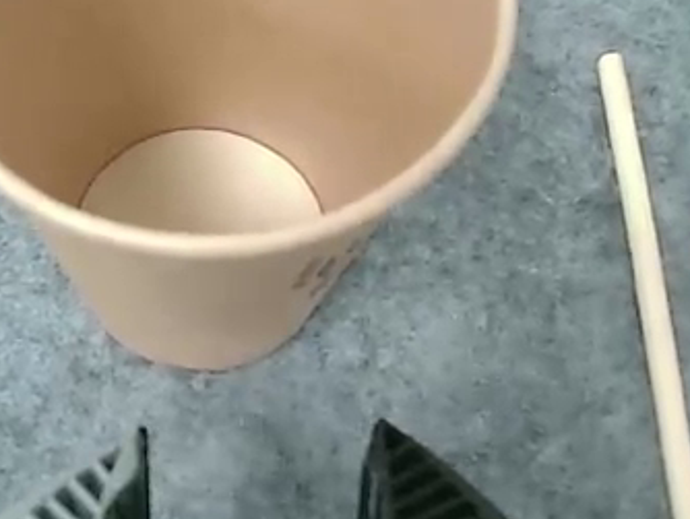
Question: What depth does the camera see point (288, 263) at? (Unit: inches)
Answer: roughly 4.4 inches

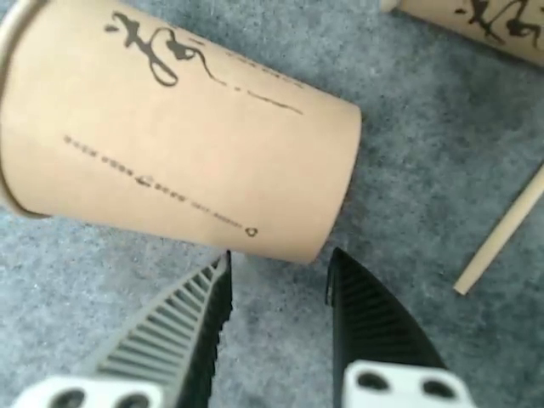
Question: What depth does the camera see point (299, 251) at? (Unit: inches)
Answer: roughly 4.3 inches

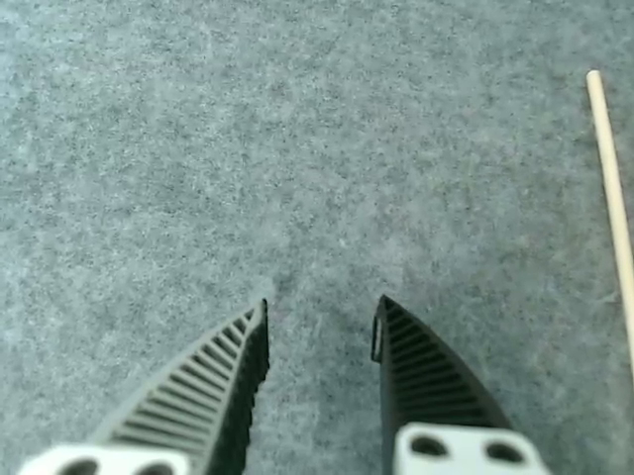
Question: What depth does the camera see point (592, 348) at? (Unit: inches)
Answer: roughly 6.9 inches

